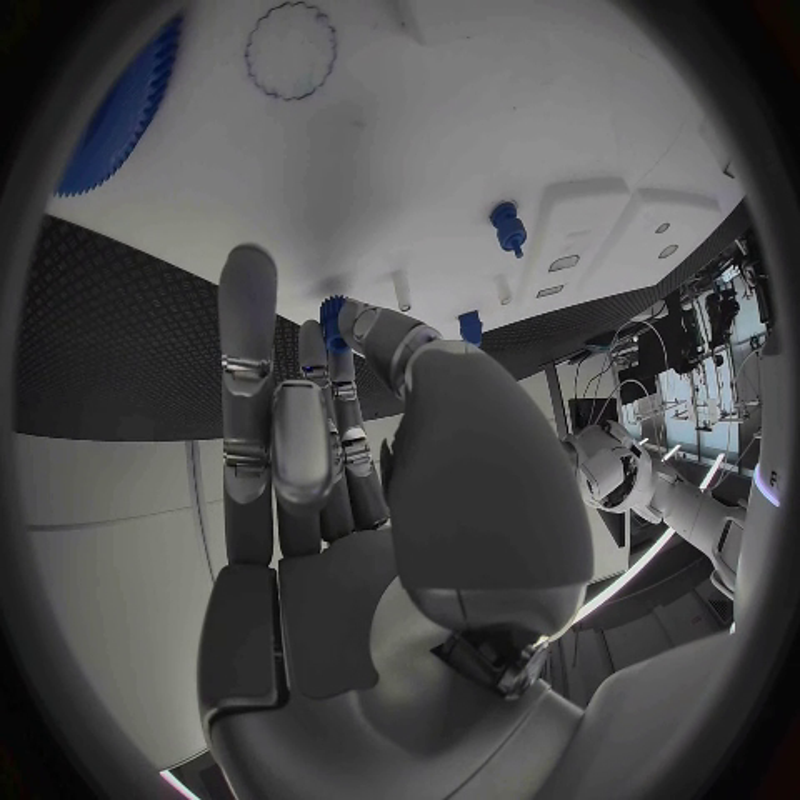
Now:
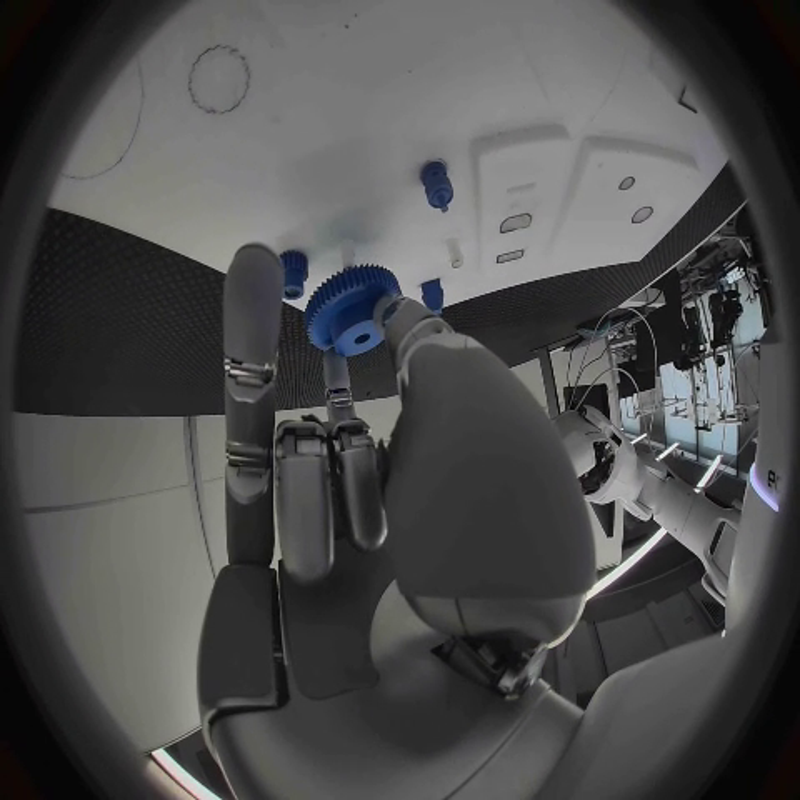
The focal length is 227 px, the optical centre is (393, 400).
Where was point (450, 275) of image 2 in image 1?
[492, 309]
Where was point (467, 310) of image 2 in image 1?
[495, 336]
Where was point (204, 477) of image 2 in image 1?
[206, 497]
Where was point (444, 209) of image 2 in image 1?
[518, 253]
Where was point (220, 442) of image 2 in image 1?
[223, 461]
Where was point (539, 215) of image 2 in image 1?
[585, 256]
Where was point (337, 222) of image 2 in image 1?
[393, 255]
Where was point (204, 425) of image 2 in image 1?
[207, 450]
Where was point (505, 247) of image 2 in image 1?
[549, 283]
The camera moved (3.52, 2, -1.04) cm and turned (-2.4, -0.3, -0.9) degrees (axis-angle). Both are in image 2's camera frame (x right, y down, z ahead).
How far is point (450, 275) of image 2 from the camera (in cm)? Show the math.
In image 1: (492, 309)
Lens distortion: too large to triangulate
Depth ≈ 19.7 cm
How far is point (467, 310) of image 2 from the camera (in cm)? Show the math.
In image 1: (495, 336)
Lens distortion: too large to triangulate
Depth ≈ 29.6 cm
